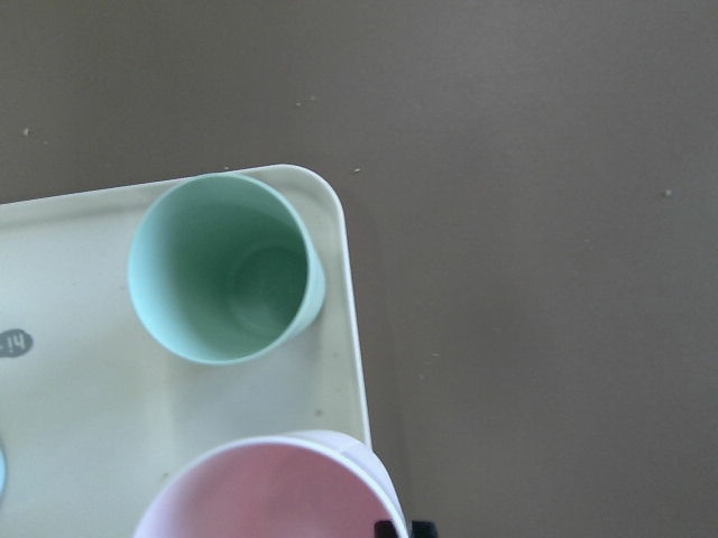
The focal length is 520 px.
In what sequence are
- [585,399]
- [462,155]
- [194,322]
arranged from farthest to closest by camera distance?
[462,155], [585,399], [194,322]

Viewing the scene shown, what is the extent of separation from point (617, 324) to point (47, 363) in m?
0.311

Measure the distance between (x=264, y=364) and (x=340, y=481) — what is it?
0.270ft

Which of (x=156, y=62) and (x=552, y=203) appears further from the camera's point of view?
(x=156, y=62)

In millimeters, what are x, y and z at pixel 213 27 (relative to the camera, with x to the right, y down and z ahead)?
(-89, -145, 313)

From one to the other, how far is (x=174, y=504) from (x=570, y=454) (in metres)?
0.185

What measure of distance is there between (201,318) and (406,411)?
0.114m

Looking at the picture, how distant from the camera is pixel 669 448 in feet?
0.829

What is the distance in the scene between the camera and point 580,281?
269 mm

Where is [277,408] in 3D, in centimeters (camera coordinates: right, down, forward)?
(-4.4, 7.5, 27.6)

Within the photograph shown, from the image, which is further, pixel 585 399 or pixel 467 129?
pixel 467 129

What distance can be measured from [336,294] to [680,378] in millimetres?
178

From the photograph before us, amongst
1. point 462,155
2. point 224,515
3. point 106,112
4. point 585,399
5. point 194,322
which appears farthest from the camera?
point 106,112

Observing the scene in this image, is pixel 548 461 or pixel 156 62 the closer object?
pixel 548 461

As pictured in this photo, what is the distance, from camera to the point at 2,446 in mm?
290

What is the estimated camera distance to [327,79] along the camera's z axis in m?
0.300

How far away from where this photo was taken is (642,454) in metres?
0.254

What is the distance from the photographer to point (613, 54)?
0.283m

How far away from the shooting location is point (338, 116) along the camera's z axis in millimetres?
296

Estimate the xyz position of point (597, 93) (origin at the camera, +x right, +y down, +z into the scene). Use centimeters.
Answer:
(12.9, -9.4, 28.1)

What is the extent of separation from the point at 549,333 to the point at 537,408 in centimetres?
3.8

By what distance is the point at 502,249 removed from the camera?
27.5cm

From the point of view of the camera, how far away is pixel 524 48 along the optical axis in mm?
289
